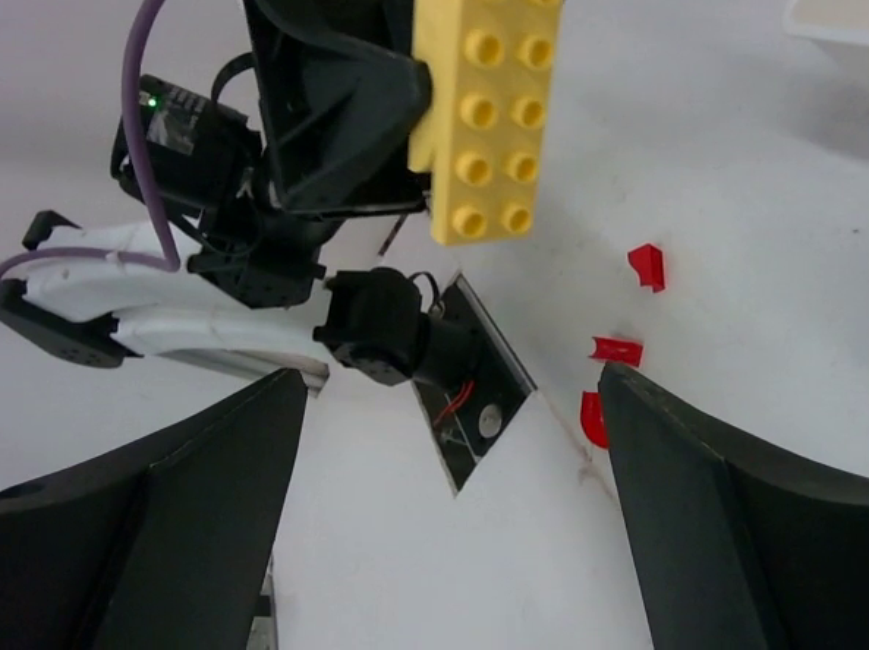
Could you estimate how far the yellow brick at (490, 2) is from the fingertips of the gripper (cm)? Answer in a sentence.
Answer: The distance from the fingertips to the yellow brick at (490, 2) is 9.6 cm.
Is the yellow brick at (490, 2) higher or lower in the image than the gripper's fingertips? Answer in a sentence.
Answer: In the image, the yellow brick at (490, 2) appears higher than the gripper's fingertips.
